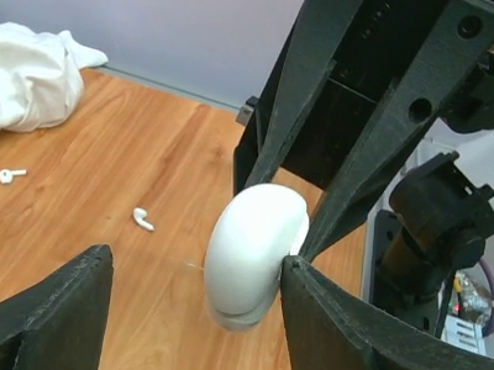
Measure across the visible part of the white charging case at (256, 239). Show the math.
Physical size: about 4.7 cm
Edges: (215, 319), (283, 187)
Apparent size = sqrt((283 - 215)^2 + (319 - 187)^2) = 148 px
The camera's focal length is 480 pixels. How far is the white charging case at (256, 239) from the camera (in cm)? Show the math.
Distance from the camera = focal length * physical size / apparent size = 480 * 4.7 / 148 = 15.2 cm
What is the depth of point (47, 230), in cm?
50.6
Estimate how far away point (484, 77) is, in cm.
27.3
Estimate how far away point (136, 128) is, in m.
0.653
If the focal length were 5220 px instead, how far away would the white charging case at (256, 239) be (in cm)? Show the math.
Distance from the camera = focal length * physical size / apparent size = 5220 * 4.7 / 148 = 165.8 cm
